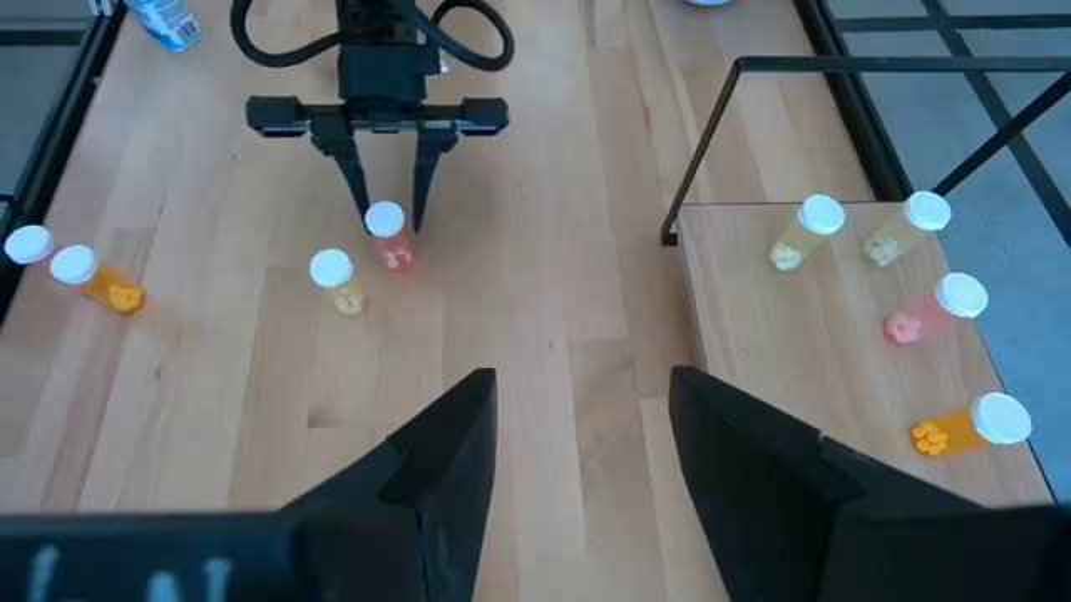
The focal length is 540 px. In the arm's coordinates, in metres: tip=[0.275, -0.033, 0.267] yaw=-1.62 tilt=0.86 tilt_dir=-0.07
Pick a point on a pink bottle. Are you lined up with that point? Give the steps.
Pink bottle: pixel (389, 243)
Going straight down, the gripper lands at: (538, 530)
Error right in the picture ~ -0.107 m
Error up in the picture ~ 0.180 m
Picture right, in the arm's axes = (cos(yaw), sin(yaw)) = (cos(-1.62), sin(-1.62)) = (-0.049, -0.999)
Picture up, in the arm's axes = (-sin(yaw), cos(yaw)) = (0.999, -0.049)
Move = error right * picture right + error up * picture up = -0.107 * (-0.049, -0.999) + 0.180 * (0.999, -0.049) = (0.185, 0.098) m
New position = tip + move = (0.275, -0.033) + (0.185, 0.098) = (0.460, 0.065) m
Length of the move = sqrt(0.185**2 + 0.098**2) = 0.209 m
Lined up (within 0.02 m)? 0.209 >= 0.02, so no
